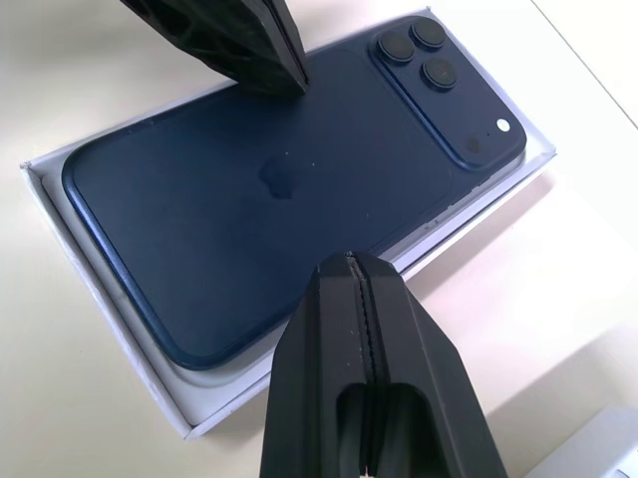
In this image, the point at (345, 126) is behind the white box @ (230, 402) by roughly 33 millimetres.
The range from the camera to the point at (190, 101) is 124 millimetres.
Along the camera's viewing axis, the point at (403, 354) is 61 millimetres out.
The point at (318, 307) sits 68 millimetres from the camera.
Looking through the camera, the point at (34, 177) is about 111 millimetres away.
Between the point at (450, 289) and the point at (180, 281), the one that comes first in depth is the point at (180, 281).
